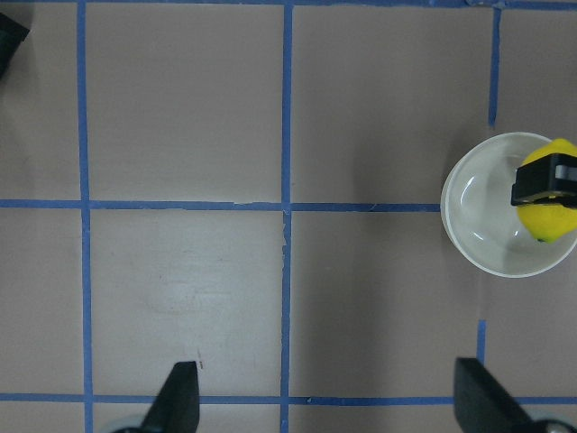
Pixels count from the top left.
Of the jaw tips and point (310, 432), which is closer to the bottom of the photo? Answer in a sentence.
Point (310, 432) is nearer the bottom of the photo than the jaw tips.

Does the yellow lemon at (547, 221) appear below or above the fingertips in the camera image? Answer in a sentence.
The yellow lemon at (547, 221) appears above the fingertips in the camera image.

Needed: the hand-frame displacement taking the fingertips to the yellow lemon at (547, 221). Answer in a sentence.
In gripper coordinates, the offset from the fingertips to the yellow lemon at (547, 221) is 226 mm to the right, 28 mm up and 237 mm forward.

